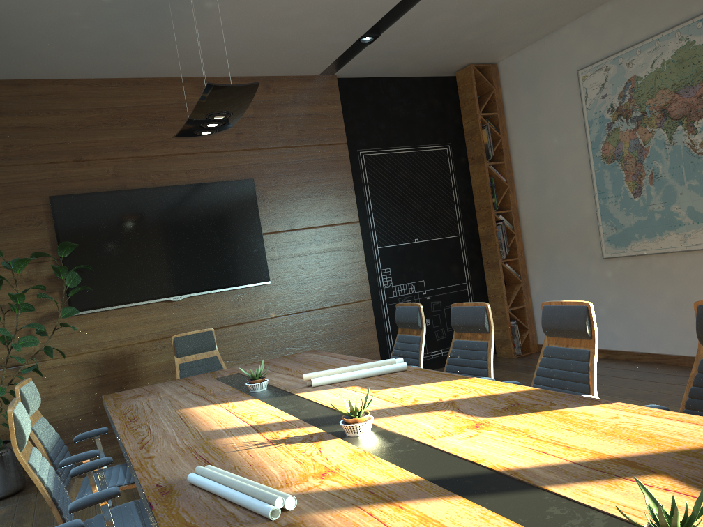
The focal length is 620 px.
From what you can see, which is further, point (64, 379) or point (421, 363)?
point (64, 379)

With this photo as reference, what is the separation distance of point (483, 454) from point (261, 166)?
17.4 ft

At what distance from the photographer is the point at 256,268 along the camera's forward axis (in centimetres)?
674

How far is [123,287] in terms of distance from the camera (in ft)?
20.1

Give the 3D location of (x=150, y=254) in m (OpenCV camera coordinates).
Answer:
(-2.04, -0.09, 6.27)

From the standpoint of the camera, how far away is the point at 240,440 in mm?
2779

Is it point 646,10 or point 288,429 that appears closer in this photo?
point 288,429

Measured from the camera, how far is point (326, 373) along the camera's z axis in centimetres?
380

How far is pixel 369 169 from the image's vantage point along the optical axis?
24.9 ft

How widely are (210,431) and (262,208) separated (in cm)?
411

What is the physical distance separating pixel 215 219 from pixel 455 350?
10.9ft

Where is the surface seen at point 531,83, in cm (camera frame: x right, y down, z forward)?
(214, -214, 746)

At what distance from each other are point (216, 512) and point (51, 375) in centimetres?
463

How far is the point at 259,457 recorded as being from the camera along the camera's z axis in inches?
97.4

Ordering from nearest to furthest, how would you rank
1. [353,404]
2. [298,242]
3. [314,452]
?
[314,452] < [353,404] < [298,242]

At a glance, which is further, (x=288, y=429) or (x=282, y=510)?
(x=288, y=429)

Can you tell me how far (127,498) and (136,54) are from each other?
390 centimetres

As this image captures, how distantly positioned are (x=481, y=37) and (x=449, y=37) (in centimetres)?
43

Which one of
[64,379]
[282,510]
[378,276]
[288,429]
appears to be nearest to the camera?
[282,510]

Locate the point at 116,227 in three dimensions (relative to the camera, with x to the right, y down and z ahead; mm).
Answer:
(-2325, -354, 6152)

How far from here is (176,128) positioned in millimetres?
6539

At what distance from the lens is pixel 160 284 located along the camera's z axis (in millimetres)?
6292

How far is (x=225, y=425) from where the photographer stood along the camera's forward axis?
10.2 feet
